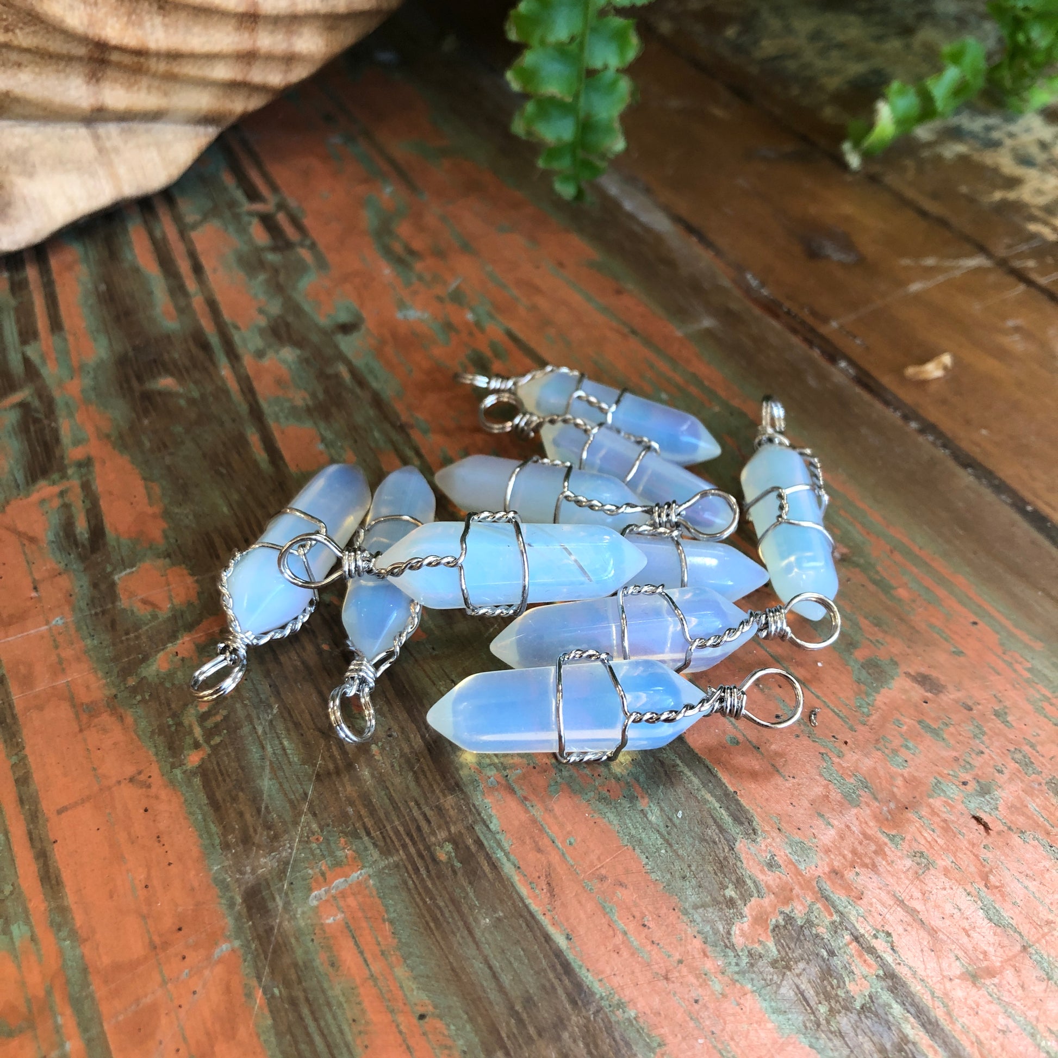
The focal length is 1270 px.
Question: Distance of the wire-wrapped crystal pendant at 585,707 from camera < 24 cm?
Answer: Yes.

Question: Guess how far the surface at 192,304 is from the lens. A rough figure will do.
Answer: 18 cm.

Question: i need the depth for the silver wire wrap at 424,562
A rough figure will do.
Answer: 14 cm.

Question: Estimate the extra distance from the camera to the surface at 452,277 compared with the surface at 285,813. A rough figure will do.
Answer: 5 cm.

